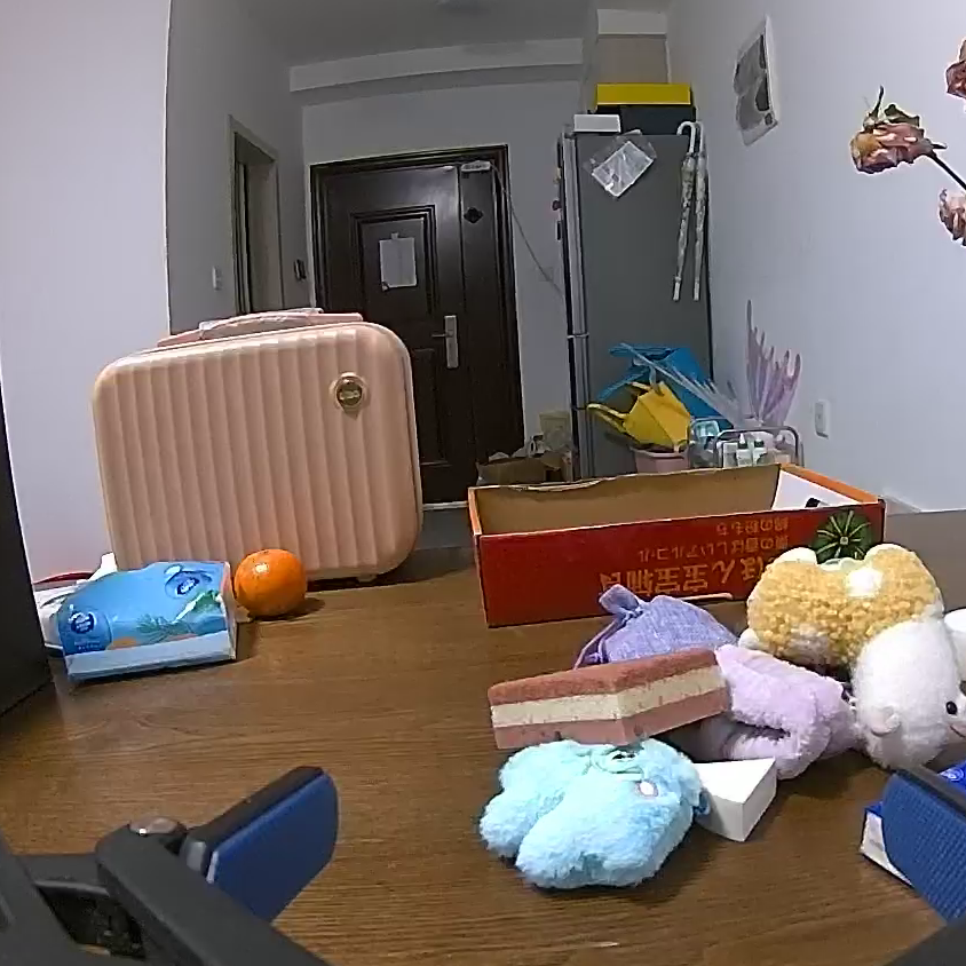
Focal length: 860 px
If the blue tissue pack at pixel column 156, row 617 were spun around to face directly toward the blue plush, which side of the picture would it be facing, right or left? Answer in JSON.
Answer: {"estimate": "right"}
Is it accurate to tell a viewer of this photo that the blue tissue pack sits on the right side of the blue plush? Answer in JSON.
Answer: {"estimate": "no"}
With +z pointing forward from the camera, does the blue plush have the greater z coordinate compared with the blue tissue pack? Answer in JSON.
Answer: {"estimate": "no"}
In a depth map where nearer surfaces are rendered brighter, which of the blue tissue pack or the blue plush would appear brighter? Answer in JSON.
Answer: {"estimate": "the blue plush"}
